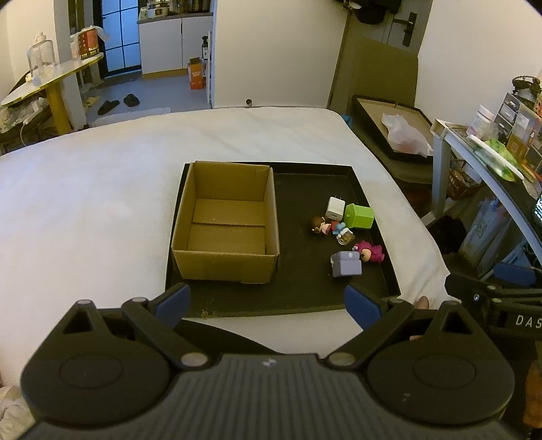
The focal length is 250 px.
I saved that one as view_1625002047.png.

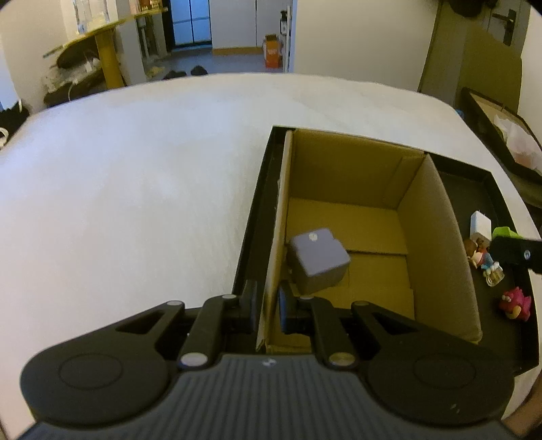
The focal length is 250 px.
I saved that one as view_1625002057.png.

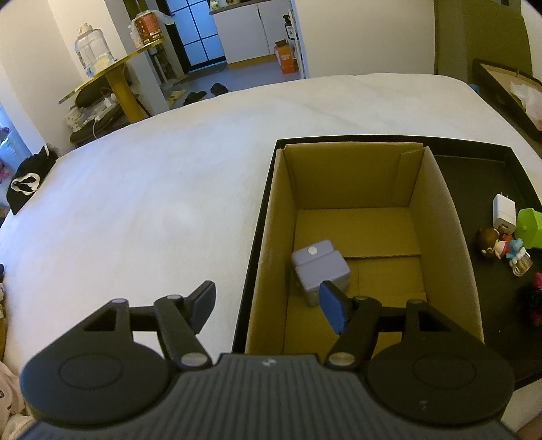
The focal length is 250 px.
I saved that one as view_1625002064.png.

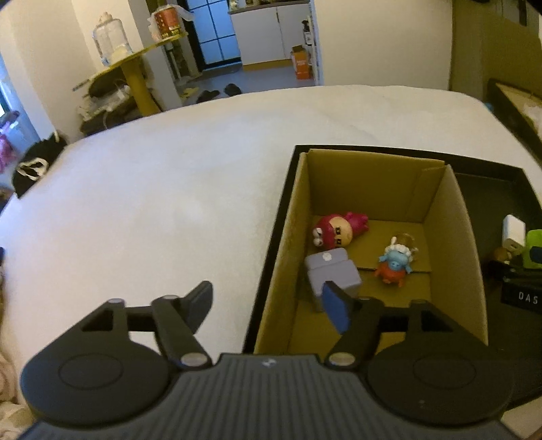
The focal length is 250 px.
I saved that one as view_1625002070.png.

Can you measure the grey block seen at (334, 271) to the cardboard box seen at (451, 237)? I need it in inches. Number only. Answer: 4.6
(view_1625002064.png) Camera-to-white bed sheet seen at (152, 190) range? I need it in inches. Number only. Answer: 16.8
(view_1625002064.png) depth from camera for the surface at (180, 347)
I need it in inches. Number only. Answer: 2.5
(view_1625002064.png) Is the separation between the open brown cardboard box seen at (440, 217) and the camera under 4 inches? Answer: No.
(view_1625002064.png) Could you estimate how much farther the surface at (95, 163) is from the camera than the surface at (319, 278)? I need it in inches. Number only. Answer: 16.3
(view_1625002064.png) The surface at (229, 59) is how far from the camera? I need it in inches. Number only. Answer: 90.3
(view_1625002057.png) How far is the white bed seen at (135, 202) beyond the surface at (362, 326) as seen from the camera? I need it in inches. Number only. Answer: 9.1
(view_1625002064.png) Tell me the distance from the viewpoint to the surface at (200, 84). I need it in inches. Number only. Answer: 89.2
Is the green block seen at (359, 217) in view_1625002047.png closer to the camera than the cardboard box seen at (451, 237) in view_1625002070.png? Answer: No.
